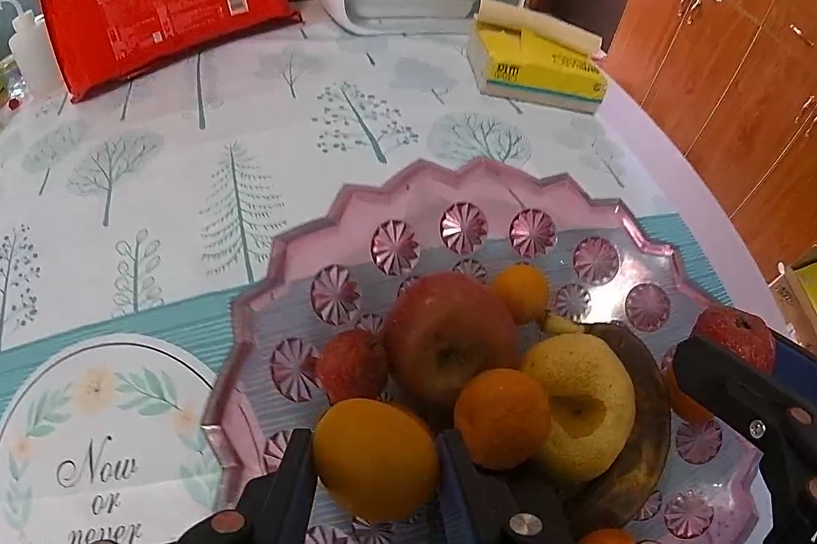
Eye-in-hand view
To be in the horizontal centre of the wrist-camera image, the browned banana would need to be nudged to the left.
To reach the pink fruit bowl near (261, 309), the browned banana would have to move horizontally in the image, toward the left.
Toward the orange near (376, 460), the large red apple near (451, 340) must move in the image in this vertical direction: down.
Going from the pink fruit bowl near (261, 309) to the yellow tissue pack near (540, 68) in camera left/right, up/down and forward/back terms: 21.3 centimeters to the right, 24.9 centimeters up and 15.8 centimeters forward.
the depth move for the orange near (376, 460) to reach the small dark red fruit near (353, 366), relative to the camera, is farther
